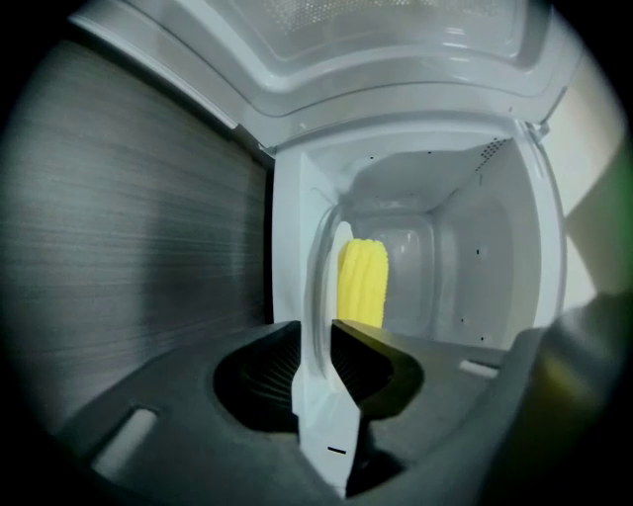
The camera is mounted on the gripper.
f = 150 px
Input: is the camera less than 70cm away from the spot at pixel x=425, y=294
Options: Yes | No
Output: Yes
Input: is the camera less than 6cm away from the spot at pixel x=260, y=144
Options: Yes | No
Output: No
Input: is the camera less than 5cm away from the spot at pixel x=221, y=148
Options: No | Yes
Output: No
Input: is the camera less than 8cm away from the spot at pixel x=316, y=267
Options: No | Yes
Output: No
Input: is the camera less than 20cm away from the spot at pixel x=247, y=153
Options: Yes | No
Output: Yes
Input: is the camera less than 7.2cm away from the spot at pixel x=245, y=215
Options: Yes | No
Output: No
